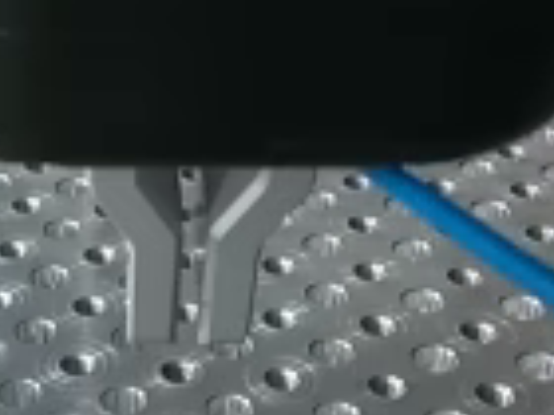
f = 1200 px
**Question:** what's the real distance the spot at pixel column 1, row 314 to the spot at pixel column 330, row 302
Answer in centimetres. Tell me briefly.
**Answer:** About 7.0 cm, straight-line.

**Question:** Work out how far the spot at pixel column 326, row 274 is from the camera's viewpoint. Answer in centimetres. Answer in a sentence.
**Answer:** The depth is 26.8 cm.

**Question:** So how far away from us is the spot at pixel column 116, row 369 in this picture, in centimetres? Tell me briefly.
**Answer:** About 23.3 cm.

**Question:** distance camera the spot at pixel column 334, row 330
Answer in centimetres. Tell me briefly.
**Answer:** Somewhere near 25.1 cm.

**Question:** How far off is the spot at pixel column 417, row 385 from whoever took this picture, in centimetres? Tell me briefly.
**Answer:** Somewhere near 23.7 cm.

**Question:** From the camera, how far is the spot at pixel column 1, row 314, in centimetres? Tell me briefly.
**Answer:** About 24.5 cm from the camera.

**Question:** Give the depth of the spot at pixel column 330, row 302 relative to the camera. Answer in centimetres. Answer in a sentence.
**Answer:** The depth is 25.9 cm.

